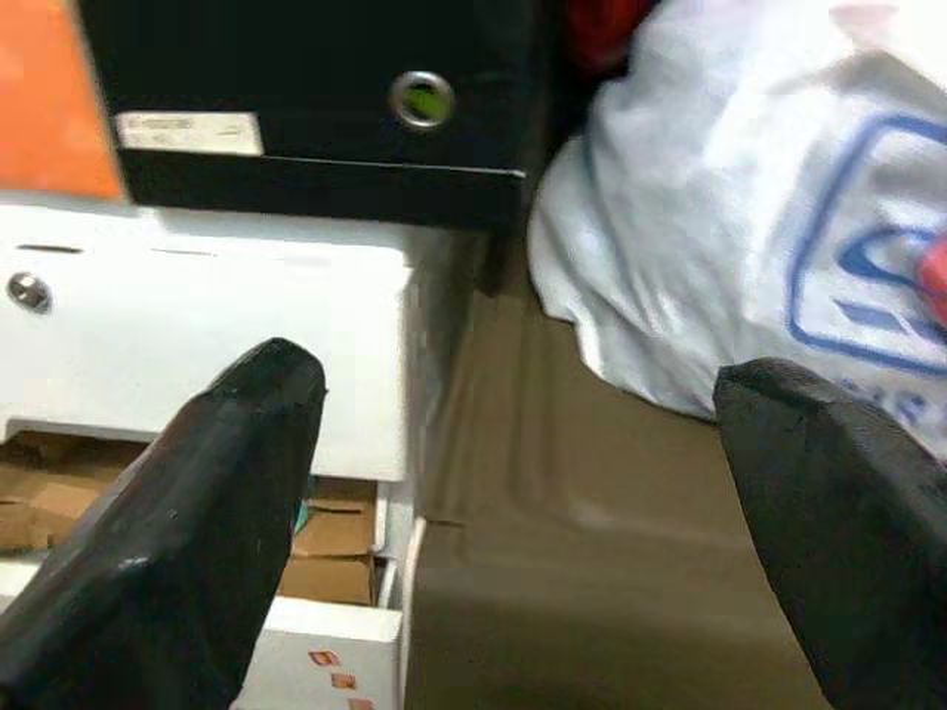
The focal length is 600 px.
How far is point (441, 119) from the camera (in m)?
0.27
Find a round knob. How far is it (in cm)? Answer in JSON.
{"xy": [422, 95], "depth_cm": 26.6}
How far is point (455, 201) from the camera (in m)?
0.30
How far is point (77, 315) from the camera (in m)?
0.35
